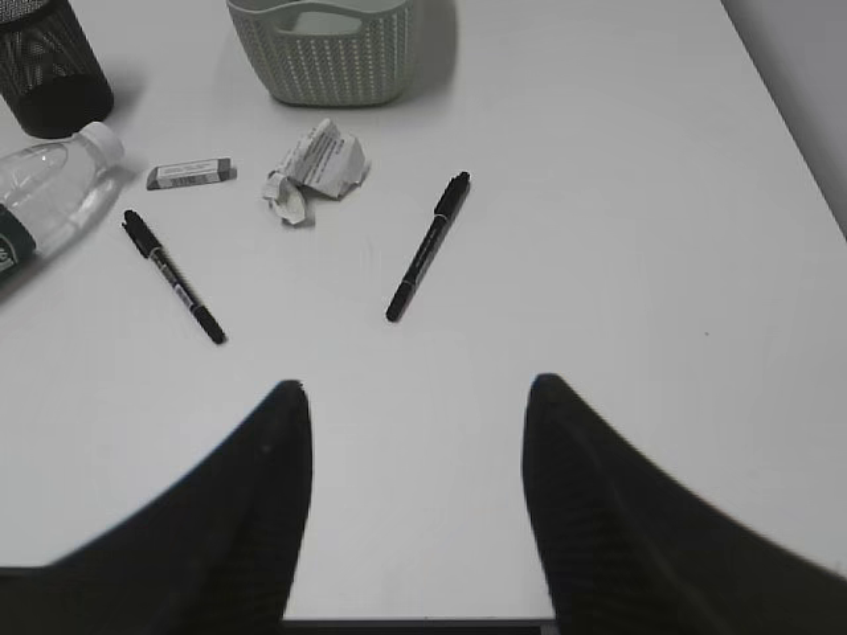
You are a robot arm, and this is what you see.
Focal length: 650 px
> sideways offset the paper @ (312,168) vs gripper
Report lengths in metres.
left: 0.069 m
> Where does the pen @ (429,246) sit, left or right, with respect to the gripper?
right
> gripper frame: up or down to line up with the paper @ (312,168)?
down
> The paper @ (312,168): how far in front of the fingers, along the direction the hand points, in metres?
about 0.361 m
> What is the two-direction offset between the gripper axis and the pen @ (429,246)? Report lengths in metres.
right: 0.012 m, then down: 0.079 m
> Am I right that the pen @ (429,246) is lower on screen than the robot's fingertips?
no
